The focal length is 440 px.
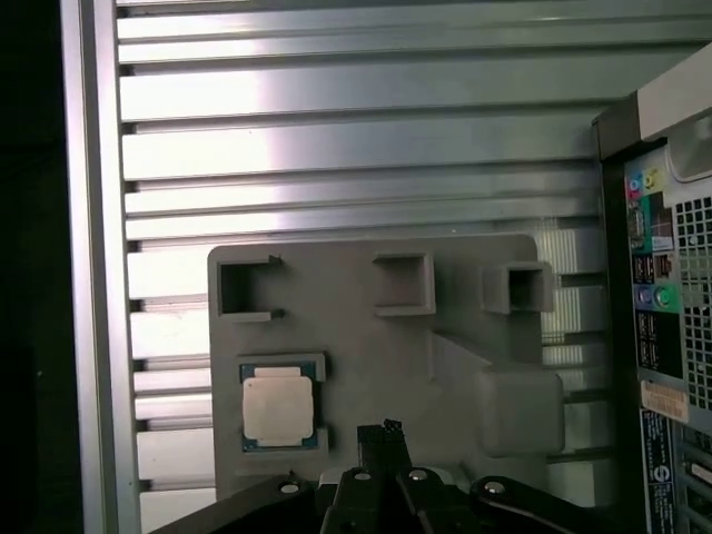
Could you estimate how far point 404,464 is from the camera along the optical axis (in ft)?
0.424

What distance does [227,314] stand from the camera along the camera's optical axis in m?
0.250

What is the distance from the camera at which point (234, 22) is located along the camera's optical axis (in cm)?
29.9

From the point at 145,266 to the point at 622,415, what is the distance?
329 mm

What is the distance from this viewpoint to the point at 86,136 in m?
0.295

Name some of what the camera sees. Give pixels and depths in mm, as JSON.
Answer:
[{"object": "tray", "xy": [367, 355], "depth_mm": 289}, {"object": "cpu", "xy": [279, 405], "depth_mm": 272}]

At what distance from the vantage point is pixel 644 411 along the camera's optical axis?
11.02 inches

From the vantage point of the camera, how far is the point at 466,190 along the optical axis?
0.300 m

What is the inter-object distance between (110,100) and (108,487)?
259 mm

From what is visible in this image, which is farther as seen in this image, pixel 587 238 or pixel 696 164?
pixel 587 238

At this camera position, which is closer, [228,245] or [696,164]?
[696,164]

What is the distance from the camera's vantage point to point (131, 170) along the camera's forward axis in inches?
11.61

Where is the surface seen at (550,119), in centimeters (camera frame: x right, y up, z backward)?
(13.5, 10.4, -30.2)

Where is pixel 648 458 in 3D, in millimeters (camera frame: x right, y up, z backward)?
(189, -120, -280)

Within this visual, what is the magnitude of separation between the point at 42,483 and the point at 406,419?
1239 millimetres

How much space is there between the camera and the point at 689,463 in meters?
0.264

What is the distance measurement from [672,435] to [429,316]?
169mm
